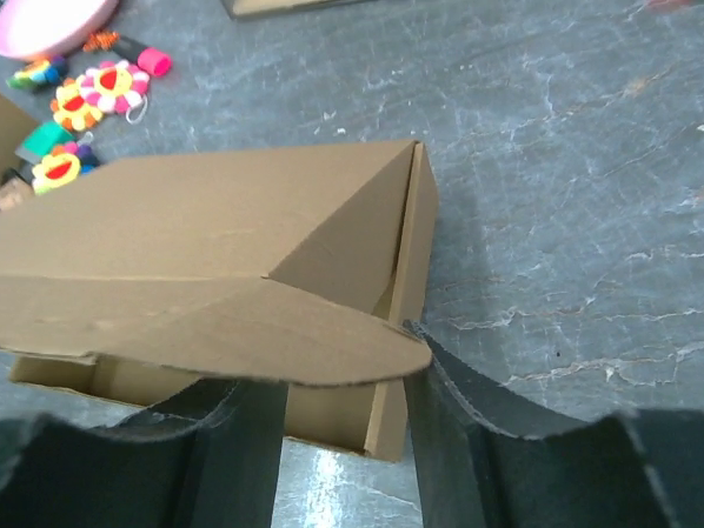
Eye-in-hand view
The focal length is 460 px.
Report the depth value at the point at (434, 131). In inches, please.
14.8

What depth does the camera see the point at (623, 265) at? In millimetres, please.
288

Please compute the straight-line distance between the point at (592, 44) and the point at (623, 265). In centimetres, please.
19.7

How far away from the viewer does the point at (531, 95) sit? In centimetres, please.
36.3

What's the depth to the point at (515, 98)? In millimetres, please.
368

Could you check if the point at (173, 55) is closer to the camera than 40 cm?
No

